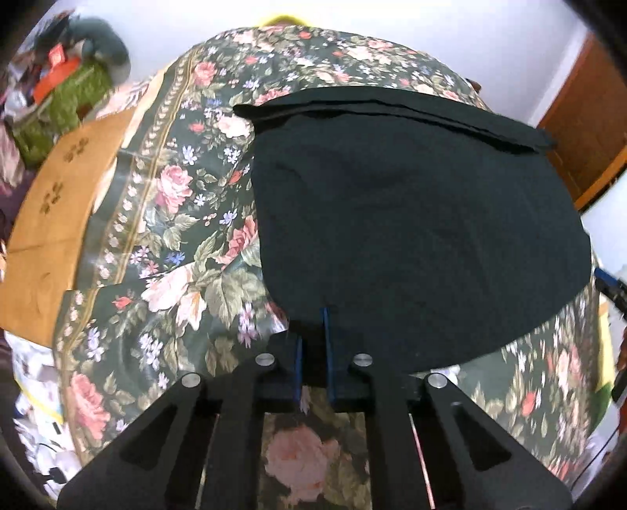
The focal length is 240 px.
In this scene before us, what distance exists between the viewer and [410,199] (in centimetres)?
15.6

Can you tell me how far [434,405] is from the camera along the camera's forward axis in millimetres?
54

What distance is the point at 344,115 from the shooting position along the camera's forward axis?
7.31 inches

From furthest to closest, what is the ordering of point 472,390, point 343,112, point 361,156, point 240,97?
point 240,97 > point 343,112 > point 361,156 > point 472,390

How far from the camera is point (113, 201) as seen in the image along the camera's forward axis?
0.656ft

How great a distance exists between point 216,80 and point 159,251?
0.322 metres

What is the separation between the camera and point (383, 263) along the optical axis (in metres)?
0.140

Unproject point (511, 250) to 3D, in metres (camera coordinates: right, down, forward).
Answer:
(0.154, -0.002, 0.142)

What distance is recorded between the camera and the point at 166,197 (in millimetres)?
241

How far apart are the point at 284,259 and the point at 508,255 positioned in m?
0.166

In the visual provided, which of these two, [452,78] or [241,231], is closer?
[241,231]

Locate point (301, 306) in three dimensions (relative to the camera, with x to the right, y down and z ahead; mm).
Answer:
(-7, 29, 131)

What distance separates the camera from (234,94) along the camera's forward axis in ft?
1.076

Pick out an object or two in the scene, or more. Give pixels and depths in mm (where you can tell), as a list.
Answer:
- brown board [59,212]
- flowered bedspread [173,220]: 242 mm
- black cloth [419,220]: 150 mm
- green bag [59,106]

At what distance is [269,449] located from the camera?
0.099 metres

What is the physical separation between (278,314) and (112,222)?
0.221 metres

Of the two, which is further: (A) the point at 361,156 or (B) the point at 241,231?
(B) the point at 241,231

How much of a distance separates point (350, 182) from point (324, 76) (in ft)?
0.957
